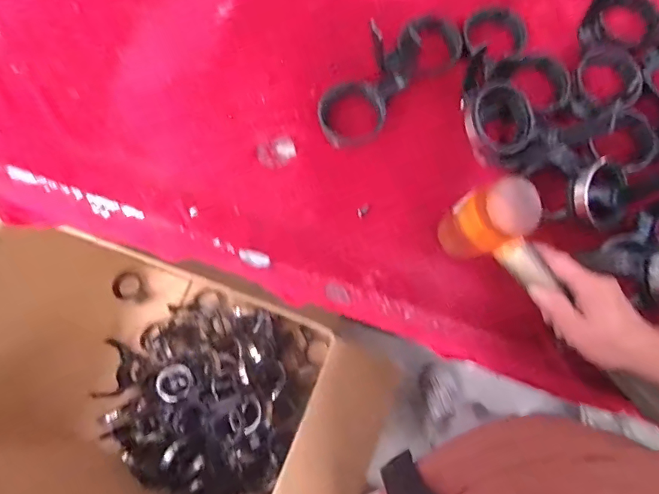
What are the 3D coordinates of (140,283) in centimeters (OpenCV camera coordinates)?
(-48.7, 9.4, 116.7)

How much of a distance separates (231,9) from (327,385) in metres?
0.642

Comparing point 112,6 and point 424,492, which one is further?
point 112,6

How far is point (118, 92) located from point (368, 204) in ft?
1.001

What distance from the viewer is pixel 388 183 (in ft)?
1.530

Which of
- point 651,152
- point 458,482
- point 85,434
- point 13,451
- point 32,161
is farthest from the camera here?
point 85,434

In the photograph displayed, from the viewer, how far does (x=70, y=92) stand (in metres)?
0.506

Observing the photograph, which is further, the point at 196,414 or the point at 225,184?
the point at 196,414

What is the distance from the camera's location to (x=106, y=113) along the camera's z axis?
0.497m

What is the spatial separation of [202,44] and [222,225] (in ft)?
0.718

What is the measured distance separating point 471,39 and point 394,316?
32.9 cm

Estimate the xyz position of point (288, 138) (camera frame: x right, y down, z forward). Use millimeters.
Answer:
(-44, -119, 481)

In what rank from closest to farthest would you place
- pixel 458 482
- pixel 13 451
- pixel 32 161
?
pixel 458 482
pixel 32 161
pixel 13 451

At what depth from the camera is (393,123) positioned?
0.465 m

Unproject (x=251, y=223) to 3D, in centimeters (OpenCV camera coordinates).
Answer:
(-8.2, -2.5, 46.9)

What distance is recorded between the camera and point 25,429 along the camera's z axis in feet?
3.175

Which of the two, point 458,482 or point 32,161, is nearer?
point 458,482

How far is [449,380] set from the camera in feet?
3.508

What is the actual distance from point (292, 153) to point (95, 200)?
0.213 meters

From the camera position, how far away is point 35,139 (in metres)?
0.497

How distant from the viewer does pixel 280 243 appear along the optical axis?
0.465 meters

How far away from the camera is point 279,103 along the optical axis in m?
0.487

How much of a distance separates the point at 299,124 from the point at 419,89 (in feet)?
0.451
